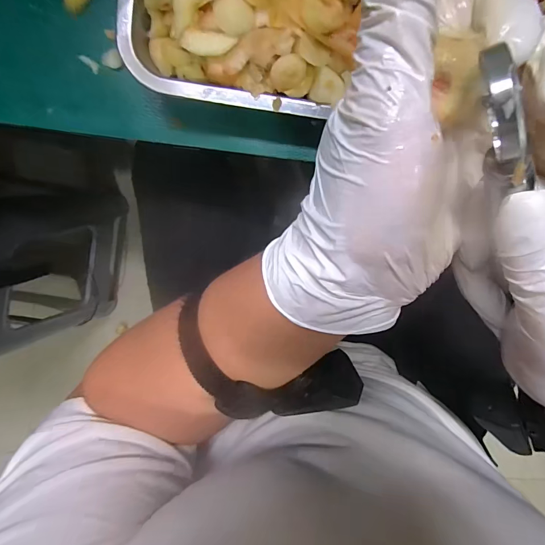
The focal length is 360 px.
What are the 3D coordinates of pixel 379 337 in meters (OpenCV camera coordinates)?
(0.132, 0.076, 0.431)

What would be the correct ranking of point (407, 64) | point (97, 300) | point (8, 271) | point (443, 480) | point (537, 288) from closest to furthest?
point (407, 64) → point (537, 288) → point (443, 480) → point (8, 271) → point (97, 300)

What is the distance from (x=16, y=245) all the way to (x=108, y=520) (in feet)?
2.250

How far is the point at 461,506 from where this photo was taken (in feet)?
0.722

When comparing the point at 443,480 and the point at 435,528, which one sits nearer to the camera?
the point at 435,528

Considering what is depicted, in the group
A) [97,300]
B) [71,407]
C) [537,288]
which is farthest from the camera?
[97,300]

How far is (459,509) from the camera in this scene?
0.218m

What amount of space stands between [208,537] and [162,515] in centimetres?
2.8

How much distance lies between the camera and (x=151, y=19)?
280 millimetres

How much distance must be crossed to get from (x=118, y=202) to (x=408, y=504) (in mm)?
980

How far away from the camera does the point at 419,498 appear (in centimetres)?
22.3

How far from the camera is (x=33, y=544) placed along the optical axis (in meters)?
0.188

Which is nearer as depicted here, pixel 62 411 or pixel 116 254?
pixel 62 411

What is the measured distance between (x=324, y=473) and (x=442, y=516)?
7.1 cm

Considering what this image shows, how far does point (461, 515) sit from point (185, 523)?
156 mm

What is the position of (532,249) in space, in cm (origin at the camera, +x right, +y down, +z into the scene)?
(8.8, -0.8, 11.2)

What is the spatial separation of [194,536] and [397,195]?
0.611 feet

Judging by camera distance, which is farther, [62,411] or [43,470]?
[62,411]

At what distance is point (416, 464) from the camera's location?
247mm

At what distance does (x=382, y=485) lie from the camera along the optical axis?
230 mm

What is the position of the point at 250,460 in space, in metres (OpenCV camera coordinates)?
(-0.011, 0.112, 0.231)

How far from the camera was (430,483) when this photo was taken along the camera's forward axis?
23.3cm

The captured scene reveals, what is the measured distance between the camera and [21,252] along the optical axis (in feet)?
2.454
